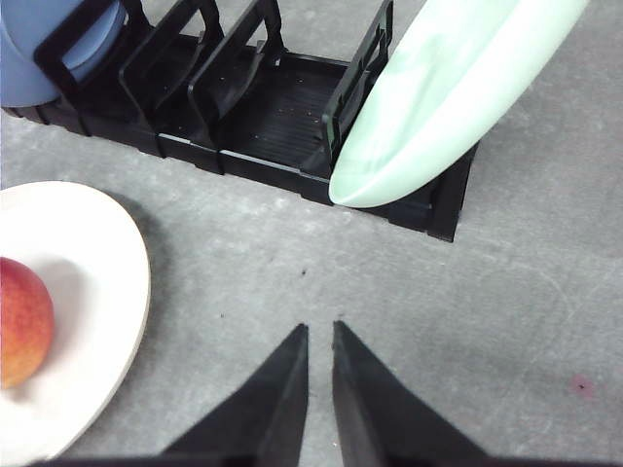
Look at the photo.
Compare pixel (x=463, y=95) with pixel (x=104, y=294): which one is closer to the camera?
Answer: pixel (x=463, y=95)
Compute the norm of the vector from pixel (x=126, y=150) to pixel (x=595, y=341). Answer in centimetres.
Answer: 34.1 cm
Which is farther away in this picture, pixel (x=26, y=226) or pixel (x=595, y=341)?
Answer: pixel (x=26, y=226)
